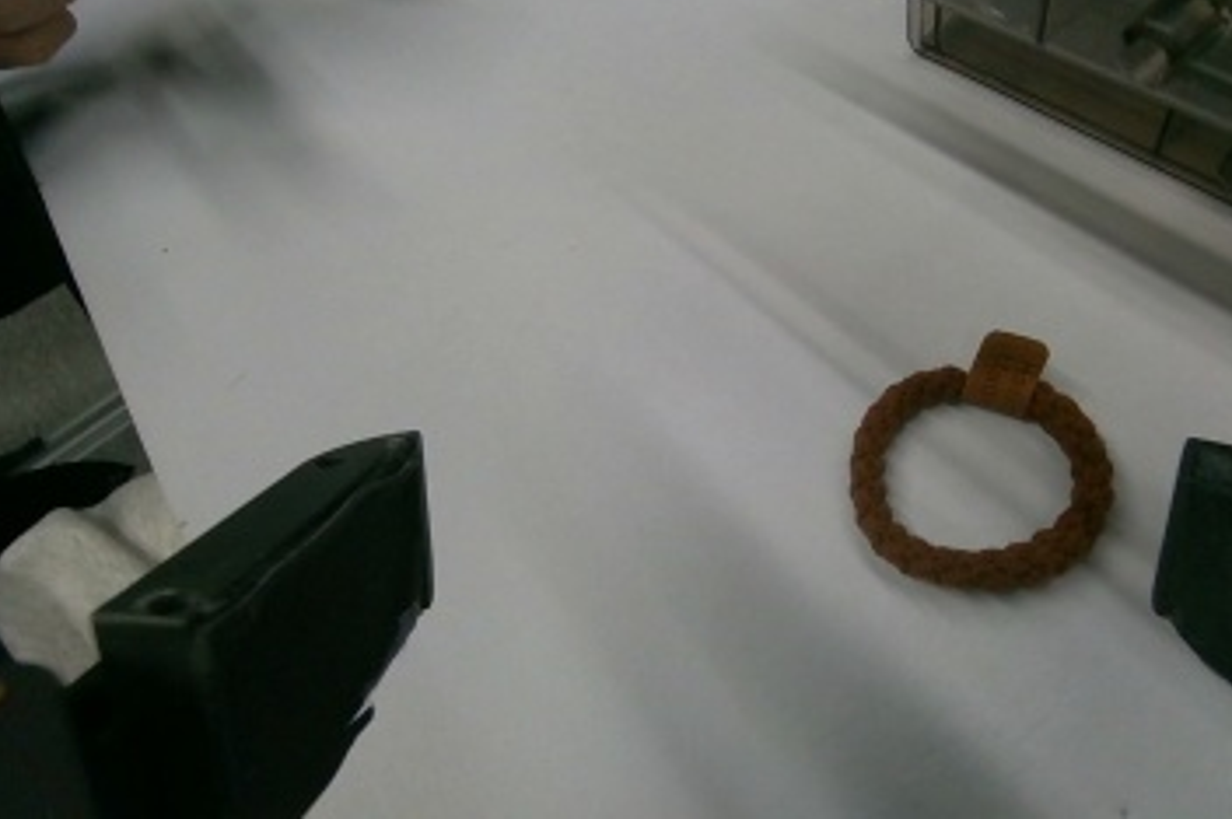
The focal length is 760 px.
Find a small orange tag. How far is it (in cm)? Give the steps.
Pixel: (1009, 362)
Endpoints: (991, 408), (1019, 336)
Span in pixels = sqrt((1019 - 991)^2 + (408 - 336)^2) = 77 px
Physical span: about 1.7 cm
Distance = focal length * physical span / span in pixels = 760 * 1.7 / 77 = 16.8 cm
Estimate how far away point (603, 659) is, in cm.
16.2
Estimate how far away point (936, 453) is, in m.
0.169
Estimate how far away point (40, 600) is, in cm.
31.6
